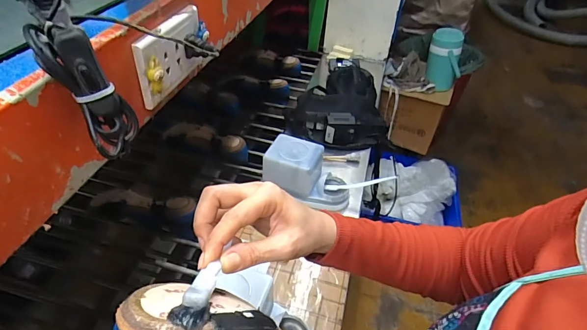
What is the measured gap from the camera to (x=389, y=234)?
38.0cm

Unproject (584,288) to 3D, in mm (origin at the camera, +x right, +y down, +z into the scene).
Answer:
(157, 67, 200)

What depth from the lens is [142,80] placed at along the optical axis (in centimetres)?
35.7

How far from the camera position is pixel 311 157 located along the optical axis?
30.86 inches

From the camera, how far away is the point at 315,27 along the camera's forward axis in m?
1.548

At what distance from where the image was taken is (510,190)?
86.25 inches

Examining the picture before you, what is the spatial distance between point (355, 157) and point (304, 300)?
415mm

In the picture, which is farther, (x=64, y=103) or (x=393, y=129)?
(x=393, y=129)

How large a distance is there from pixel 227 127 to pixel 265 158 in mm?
431

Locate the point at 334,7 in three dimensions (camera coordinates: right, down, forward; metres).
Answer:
(0.151, -0.579, 1.364)

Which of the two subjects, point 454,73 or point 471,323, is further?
point 454,73

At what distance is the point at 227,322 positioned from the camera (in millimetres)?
224

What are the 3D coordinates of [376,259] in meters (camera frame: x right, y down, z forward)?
(0.083, 0.095, 0.373)

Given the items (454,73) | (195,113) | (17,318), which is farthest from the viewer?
(454,73)

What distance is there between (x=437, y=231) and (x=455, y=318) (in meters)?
0.168

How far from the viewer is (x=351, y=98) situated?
1.026 metres

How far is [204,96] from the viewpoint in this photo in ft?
3.691

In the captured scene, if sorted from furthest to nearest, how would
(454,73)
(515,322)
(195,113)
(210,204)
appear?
1. (454,73)
2. (195,113)
3. (210,204)
4. (515,322)

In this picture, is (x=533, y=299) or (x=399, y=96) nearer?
(x=533, y=299)

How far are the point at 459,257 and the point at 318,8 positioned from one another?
1257 millimetres

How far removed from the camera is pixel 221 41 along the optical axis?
0.530 meters

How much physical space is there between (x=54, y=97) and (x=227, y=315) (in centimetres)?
19.3

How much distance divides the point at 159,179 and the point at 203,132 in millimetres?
174
